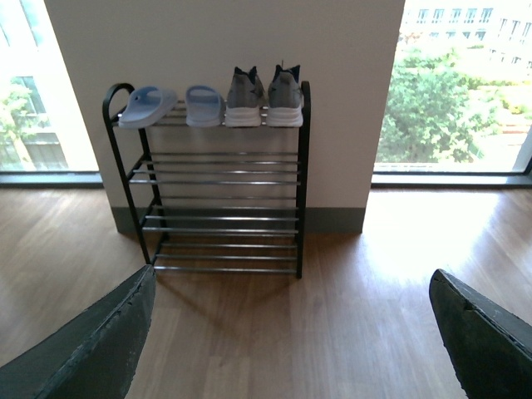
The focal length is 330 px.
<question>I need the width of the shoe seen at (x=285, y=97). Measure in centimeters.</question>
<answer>7.6 centimeters</answer>
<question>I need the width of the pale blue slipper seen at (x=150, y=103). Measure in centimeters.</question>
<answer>10.6 centimeters</answer>
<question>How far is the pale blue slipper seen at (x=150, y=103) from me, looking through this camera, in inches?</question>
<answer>31.0 inches</answer>
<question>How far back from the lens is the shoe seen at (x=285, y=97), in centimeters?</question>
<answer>74.1 centimeters</answer>
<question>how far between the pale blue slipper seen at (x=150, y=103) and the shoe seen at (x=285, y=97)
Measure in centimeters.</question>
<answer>32.2 centimeters</answer>
